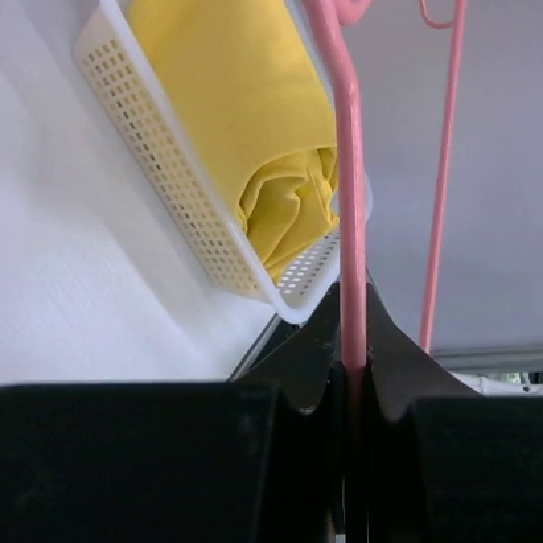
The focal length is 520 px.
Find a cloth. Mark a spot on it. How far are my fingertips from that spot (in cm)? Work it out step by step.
Where the fingertips would meet: at (352, 296), depth ≈ 14.9 cm
Cloth: at (214, 29), depth ≈ 37.1 cm
Forward = object depth - fingertip depth = 37.1 - 14.9 = 22.2 cm
Right of the fingertips ≈ -9.8 cm
Down from the fingertips ≈ -16.3 cm
Distance = √(forward² + right² + down²) = √(22.2² + (-9.8)² + (-16.3)²) = 29.2 cm
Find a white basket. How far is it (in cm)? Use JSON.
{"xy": [111, 60], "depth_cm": 41.2}
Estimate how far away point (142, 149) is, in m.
0.475
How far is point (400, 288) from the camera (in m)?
0.838
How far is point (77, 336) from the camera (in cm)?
41.0
